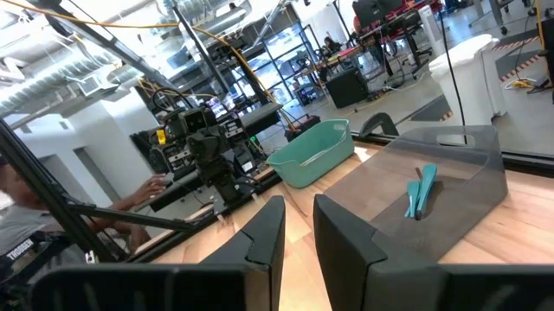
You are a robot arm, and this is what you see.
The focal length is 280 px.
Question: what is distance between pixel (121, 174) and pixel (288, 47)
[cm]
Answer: Approx. 362 centimetres.

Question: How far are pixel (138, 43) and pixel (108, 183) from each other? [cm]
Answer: Approx. 239 centimetres.

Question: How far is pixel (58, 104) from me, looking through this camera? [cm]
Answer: Approx. 435 centimetres.

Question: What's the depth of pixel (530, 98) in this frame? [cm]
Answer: Approx. 212 centimetres.

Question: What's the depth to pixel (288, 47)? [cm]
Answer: Approx. 479 centimetres.

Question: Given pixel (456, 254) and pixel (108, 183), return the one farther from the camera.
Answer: Pixel (108, 183).

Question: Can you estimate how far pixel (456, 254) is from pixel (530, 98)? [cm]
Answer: Approx. 259 centimetres.

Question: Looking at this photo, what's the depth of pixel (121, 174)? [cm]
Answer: Approx. 484 centimetres.

